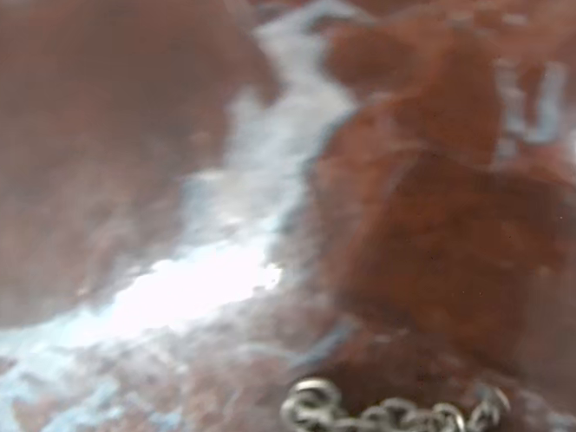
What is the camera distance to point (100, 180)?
8.2 centimetres

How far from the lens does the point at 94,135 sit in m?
0.08

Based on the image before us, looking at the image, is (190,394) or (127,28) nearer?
(127,28)

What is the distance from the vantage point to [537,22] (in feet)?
0.20

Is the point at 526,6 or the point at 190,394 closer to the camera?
the point at 526,6

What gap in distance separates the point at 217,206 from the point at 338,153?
0.71 inches

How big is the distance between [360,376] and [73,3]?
0.06 meters

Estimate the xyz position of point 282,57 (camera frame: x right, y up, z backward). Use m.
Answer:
(0.000, 0.018, -0.069)

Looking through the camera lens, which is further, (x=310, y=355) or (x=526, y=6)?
(x=310, y=355)

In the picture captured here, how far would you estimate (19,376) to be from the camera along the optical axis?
0.10m

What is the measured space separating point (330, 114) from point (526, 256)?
32 mm

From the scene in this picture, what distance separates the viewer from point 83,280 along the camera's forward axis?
0.09 meters

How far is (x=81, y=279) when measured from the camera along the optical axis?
0.09 metres

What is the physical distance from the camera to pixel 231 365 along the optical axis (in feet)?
0.31

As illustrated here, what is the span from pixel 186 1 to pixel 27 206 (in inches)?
1.41

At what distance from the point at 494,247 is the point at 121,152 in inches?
1.98

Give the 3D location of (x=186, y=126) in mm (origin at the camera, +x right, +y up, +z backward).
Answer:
(-12, 11, -76)

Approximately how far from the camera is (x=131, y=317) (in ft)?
0.31

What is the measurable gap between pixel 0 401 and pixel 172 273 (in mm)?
39

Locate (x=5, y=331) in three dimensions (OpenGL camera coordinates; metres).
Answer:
(-0.040, -0.015, -0.099)

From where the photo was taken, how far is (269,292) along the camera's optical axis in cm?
8.7
